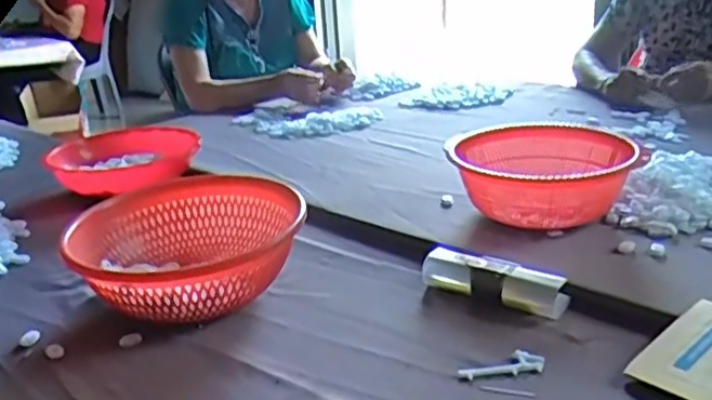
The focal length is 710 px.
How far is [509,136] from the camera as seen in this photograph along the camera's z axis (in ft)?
3.352

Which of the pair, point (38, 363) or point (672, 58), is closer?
point (38, 363)

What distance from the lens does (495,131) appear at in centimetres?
101.6

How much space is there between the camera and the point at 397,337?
2.368 ft

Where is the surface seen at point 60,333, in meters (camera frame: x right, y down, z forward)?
(-0.319, 0.144, 0.763)

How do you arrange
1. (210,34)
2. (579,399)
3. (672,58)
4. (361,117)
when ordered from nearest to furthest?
(579,399) < (361,117) < (672,58) < (210,34)

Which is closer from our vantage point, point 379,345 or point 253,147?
point 379,345

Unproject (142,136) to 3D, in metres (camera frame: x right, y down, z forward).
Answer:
(-0.401, -0.119, 1.329)

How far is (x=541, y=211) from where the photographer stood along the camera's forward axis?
0.910 meters

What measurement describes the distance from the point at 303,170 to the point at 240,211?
36.6 centimetres

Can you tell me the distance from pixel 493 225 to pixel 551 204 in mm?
76

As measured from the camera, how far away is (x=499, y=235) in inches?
35.72

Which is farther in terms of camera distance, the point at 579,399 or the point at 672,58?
the point at 672,58

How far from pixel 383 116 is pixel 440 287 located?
2.764ft

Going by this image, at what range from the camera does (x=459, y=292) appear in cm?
78.4

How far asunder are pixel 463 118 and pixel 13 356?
1120 millimetres

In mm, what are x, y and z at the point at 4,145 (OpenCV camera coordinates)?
(-759, -118, 1531)

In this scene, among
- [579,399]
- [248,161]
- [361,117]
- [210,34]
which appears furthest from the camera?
[210,34]

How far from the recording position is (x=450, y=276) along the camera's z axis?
0.790 meters

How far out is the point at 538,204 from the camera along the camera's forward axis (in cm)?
89.4

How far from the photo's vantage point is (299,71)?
5.665 ft

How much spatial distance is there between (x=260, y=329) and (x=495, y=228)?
1.119ft

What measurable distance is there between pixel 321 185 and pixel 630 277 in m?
0.523
